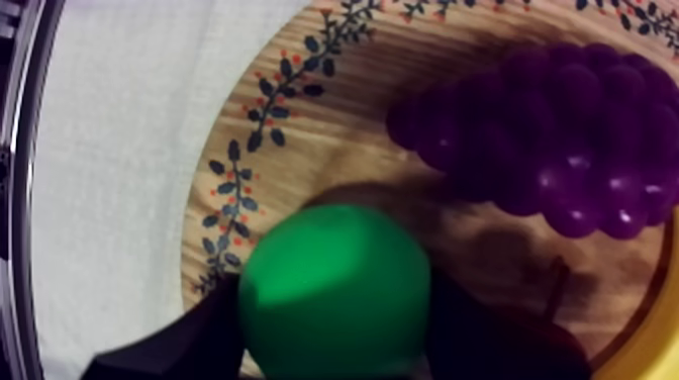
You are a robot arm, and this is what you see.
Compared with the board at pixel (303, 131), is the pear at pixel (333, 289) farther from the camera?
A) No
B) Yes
A

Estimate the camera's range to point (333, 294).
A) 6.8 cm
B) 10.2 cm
B

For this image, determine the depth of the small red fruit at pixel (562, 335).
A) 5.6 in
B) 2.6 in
A

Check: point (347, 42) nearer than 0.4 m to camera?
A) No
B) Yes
B

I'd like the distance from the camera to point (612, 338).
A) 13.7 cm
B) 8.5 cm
A

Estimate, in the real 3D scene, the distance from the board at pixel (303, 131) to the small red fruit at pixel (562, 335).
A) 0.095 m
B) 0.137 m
B

